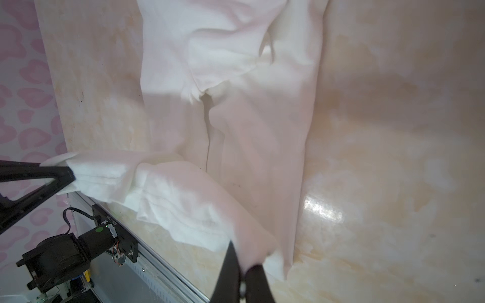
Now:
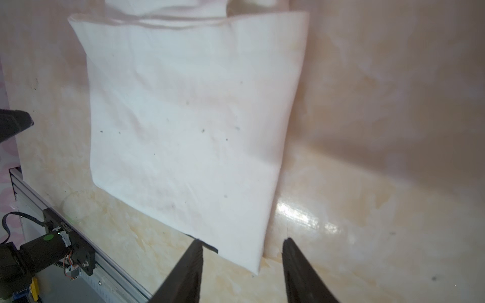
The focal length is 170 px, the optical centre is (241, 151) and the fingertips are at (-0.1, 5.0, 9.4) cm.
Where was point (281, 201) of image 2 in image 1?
[315, 202]
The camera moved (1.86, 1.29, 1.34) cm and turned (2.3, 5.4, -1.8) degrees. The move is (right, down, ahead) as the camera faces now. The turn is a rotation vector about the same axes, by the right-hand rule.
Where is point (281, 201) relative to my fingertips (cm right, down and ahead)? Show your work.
Same point in image 1: (315, 202)
Lens distortion: small
Without the rotation = (315, 202) rotated by (-2.3, -5.4, 1.8) degrees = (296, 210)
Parallax in x = 296 - 281 = 15 px
Pixels from centre = 296 - 241 = 55 px
Depth = (focal length * move right - pixels from centre * move ahead) / parallax = (170 * 1.86 - 55 * 1.34) / 15 = (316.2 - 73.7) / 15 = 242.5 / 15 = 16.2 cm
Right of the camera ≈ 3.9 cm
Down from the camera ≈ 4.5 cm
From the fingertips = (right, down, depth) - fingertips = (3.9, 4.5, 16.2) - (-0.1, 5.0, 9.4) = (4.0, -0.5, 6.8) cm
Between the fingers? no
